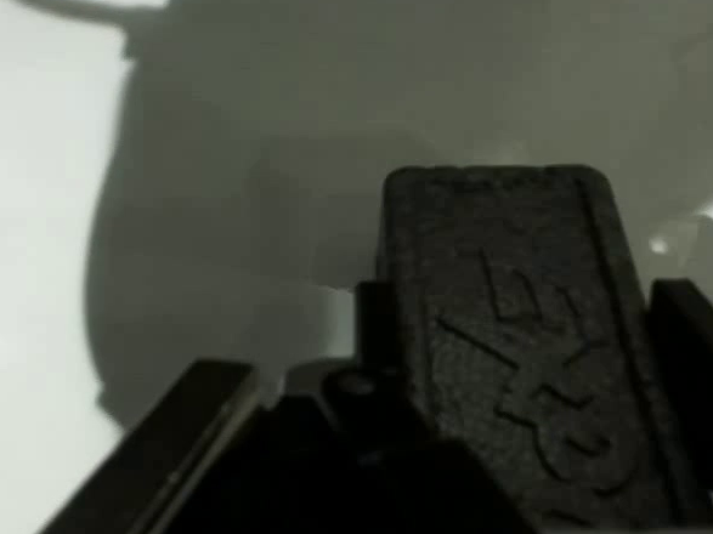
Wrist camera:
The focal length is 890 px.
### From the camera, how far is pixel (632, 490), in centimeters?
14 centimeters.

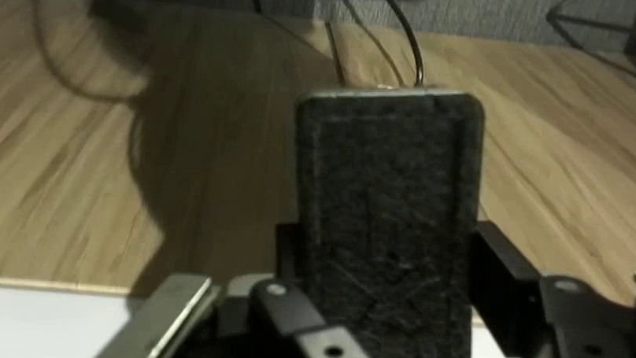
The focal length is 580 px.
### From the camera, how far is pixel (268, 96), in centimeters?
89 centimeters.

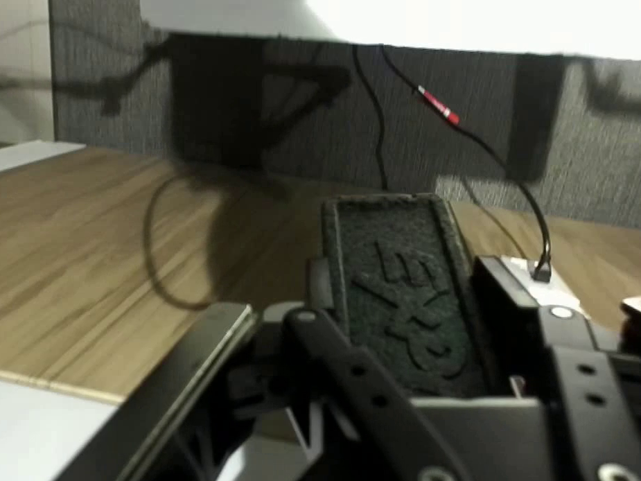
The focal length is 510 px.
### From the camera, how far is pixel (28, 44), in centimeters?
130 centimeters.

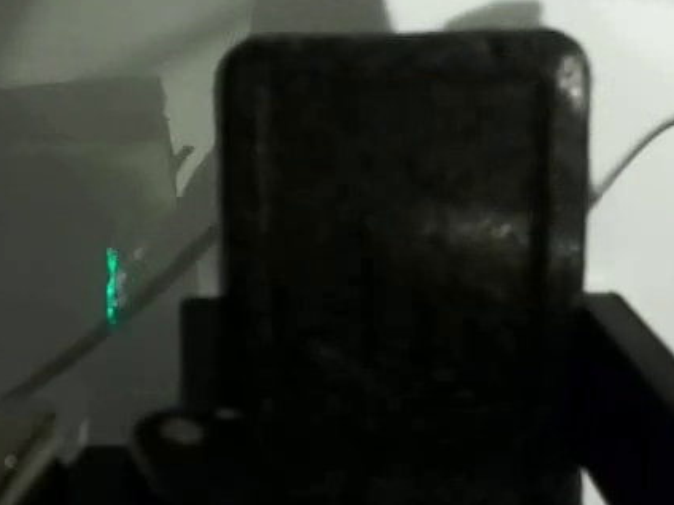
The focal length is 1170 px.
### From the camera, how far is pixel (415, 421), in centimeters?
17 centimeters.

